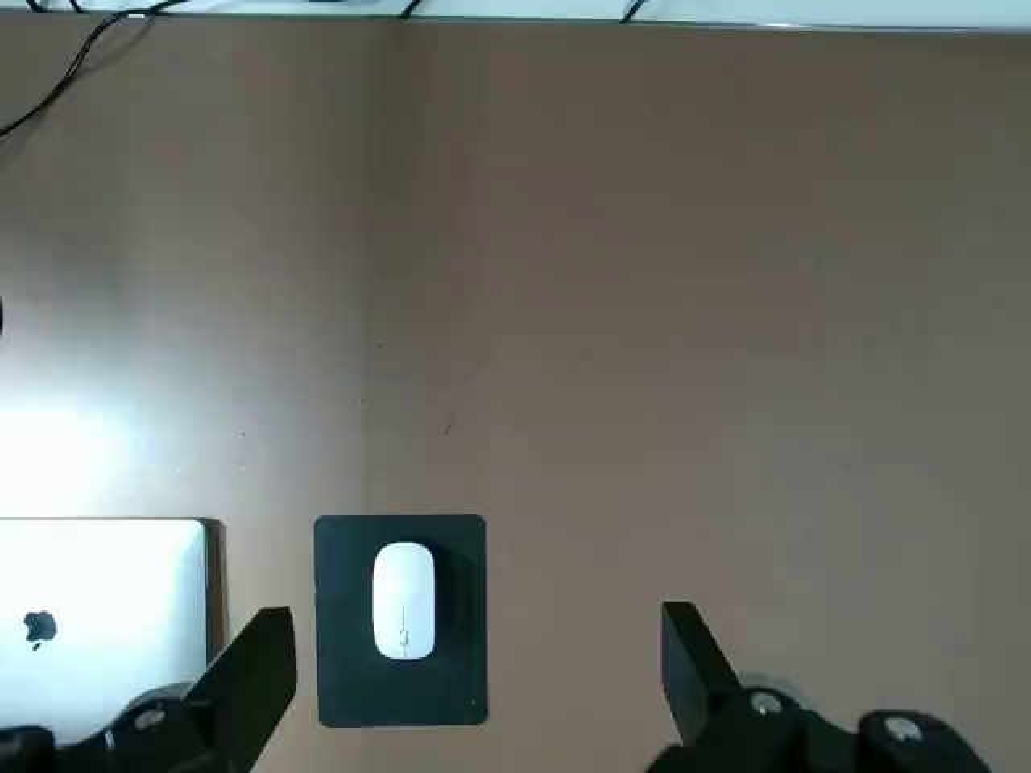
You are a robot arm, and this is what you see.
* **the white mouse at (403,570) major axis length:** 10.8cm.
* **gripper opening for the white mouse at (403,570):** 5.6cm.
